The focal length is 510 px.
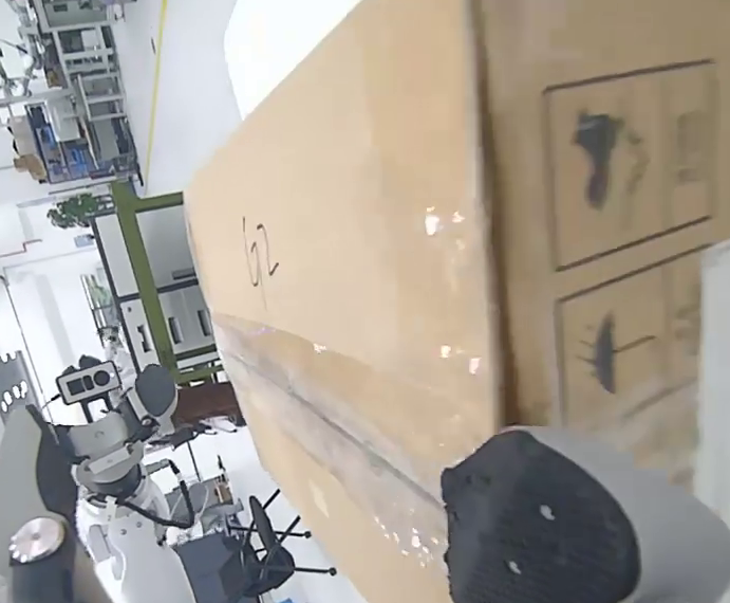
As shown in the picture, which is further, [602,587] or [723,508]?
[723,508]

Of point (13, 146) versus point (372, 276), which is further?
point (13, 146)

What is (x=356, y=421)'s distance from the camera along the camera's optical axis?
18.0 centimetres

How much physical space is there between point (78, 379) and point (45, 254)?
6.336 m

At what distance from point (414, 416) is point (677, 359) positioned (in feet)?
0.213

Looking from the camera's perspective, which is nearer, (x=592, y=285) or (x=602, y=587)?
(x=602, y=587)

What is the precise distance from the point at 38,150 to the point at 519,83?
602.1 cm

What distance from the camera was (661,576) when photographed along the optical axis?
6.9cm

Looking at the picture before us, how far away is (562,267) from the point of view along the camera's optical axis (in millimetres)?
102

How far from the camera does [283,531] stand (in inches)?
145.86

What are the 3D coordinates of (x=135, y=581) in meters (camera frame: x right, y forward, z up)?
(-0.269, 0.517, -0.323)

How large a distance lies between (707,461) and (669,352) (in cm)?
4.0

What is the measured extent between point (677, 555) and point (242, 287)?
0.778 feet

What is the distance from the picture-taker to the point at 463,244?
0.102 m

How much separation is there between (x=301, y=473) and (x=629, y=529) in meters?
0.231

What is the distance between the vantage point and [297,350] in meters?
0.216

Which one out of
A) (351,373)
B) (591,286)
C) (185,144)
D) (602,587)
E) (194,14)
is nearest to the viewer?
(602,587)

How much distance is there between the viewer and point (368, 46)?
0.115 metres

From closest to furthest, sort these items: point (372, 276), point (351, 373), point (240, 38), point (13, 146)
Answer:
point (372, 276), point (351, 373), point (240, 38), point (13, 146)

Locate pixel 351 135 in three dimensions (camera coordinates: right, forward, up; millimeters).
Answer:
(-4, 130, 40)

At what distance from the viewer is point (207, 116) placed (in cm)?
304.1

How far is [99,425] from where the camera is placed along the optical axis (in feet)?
1.501

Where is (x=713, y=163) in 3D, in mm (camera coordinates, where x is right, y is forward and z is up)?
(74, 117, 29)
